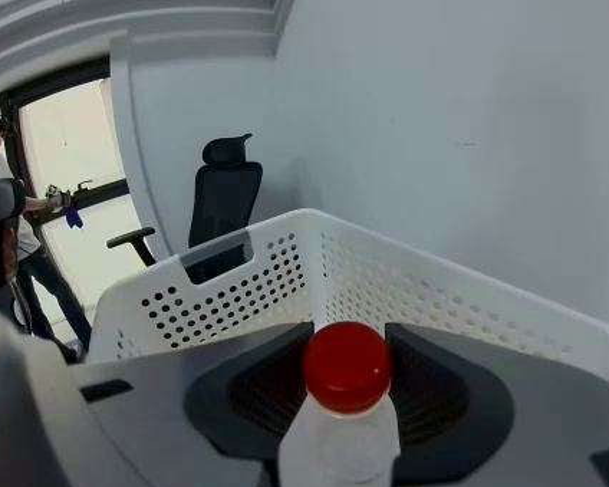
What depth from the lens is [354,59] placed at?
2.424ft

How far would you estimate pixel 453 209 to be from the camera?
620 millimetres

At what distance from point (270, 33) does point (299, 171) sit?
1104mm

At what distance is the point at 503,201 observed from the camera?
1.511 feet

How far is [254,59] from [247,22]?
294 mm

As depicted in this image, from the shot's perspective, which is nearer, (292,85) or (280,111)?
(292,85)

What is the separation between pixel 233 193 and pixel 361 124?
76.1 cm

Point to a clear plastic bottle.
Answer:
[338,473]

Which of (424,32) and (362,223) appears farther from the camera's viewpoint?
(362,223)

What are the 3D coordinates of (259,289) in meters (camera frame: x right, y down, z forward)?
(-0.061, 0.061, 0.297)

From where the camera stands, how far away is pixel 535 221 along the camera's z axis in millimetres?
395

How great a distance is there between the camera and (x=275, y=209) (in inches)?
74.40

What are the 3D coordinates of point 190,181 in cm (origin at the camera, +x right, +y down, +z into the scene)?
(-84.4, -42.5, 151.9)

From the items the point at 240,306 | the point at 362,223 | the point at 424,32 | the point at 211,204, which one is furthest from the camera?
the point at 211,204

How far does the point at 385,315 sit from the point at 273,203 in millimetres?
1702

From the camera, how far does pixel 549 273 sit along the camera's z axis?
0.39 m

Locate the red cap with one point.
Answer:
(348, 367)

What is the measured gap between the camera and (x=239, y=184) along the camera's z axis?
1.17 m

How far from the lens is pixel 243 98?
1.40 metres
